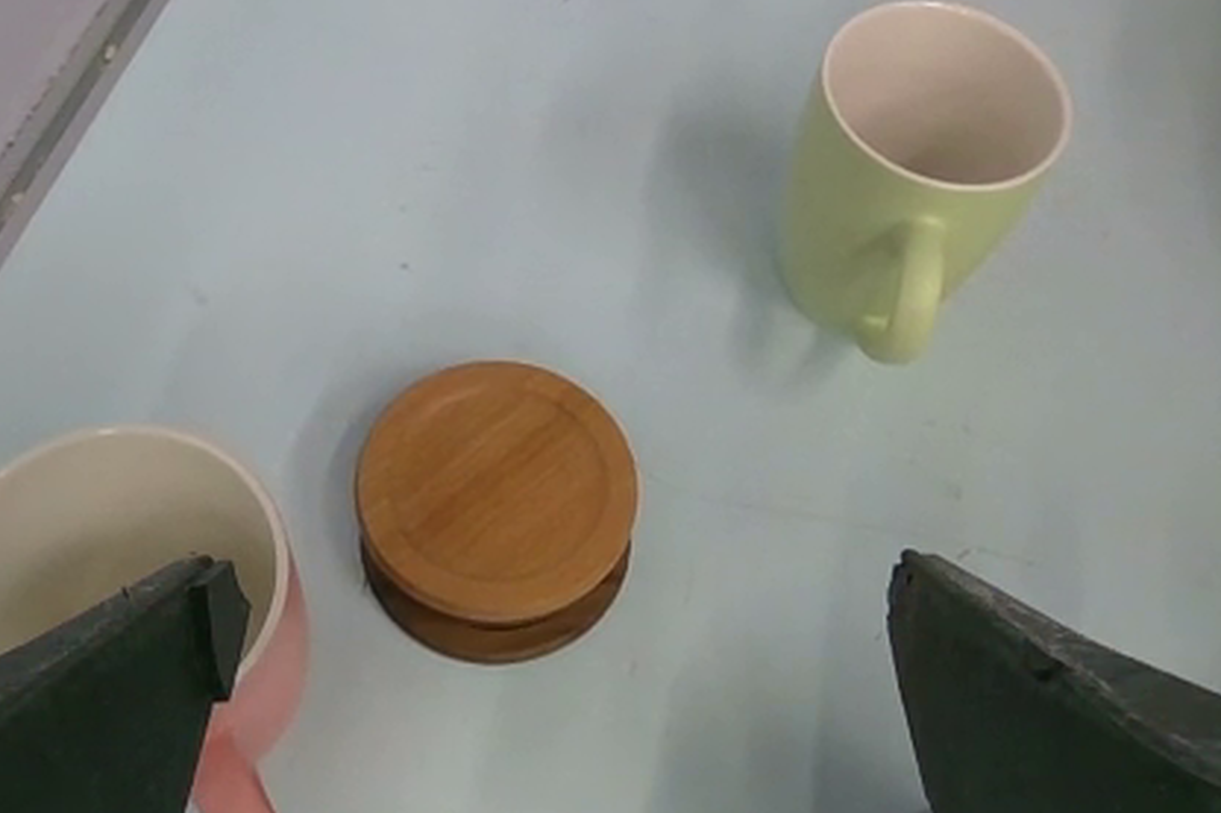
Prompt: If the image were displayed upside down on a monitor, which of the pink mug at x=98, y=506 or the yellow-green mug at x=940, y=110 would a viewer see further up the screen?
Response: the pink mug

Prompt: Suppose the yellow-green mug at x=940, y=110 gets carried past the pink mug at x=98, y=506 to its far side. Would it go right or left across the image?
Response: left

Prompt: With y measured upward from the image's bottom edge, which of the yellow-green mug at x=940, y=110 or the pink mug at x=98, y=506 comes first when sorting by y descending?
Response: the yellow-green mug

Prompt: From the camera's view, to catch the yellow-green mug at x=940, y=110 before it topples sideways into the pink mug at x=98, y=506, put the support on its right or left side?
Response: left

